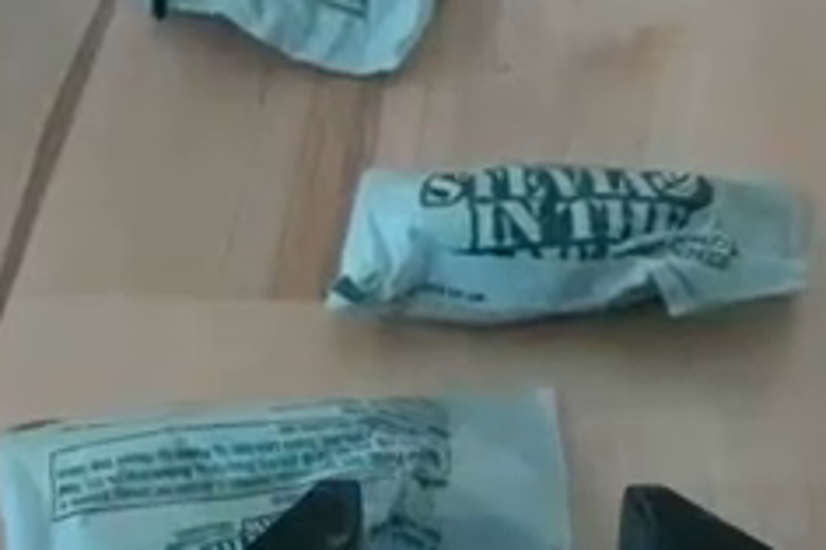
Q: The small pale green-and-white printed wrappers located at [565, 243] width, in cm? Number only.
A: 1.7
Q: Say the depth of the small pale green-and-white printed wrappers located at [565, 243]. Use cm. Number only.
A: 12.2
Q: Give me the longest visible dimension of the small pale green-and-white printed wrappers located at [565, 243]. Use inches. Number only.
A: 2.1
